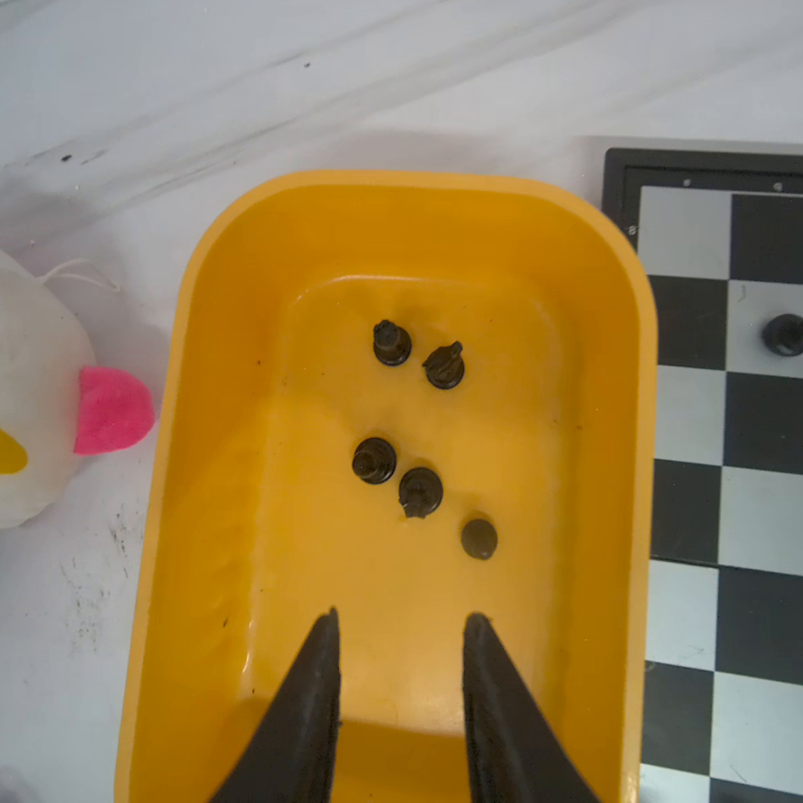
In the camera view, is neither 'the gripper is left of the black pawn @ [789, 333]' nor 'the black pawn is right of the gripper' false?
yes
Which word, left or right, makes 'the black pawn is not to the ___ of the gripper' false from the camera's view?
right
